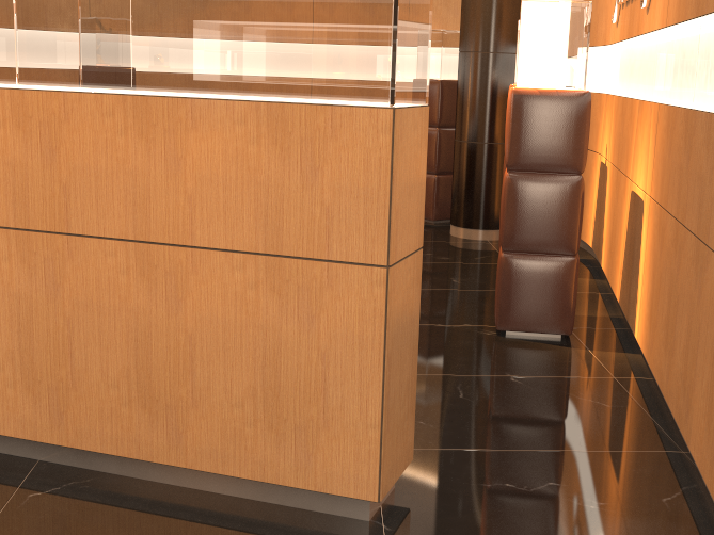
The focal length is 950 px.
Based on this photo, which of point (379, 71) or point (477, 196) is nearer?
point (379, 71)

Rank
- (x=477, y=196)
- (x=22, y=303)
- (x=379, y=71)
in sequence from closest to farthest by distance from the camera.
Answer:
1. (x=379, y=71)
2. (x=22, y=303)
3. (x=477, y=196)

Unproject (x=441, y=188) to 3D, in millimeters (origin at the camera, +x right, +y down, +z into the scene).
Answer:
(883, -832, 9864)

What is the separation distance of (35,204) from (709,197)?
2.58m

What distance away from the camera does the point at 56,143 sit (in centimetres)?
344

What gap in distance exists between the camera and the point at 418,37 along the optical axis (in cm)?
317

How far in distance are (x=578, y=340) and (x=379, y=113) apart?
3.13 meters

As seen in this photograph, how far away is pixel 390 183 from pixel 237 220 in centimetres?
56

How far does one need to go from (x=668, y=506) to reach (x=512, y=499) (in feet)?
1.91

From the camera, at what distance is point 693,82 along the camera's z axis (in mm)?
4186

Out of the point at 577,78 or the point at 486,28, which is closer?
the point at 577,78

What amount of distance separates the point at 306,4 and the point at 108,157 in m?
0.92

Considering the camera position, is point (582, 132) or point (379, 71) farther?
point (582, 132)

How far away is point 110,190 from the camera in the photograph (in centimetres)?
340

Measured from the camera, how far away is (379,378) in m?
3.18

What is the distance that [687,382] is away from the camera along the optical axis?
3.90 metres

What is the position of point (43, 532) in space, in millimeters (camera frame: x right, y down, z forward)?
(-1050, 888, 3225)

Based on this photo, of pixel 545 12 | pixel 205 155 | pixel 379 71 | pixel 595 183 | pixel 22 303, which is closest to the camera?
pixel 379 71

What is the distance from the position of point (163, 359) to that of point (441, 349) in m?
2.33

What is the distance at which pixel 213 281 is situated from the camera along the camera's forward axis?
3.32 m

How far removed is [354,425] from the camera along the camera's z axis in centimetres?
324

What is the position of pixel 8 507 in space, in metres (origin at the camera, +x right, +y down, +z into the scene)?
(-1.23, 0.85, 3.39)

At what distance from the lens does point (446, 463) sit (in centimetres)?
386
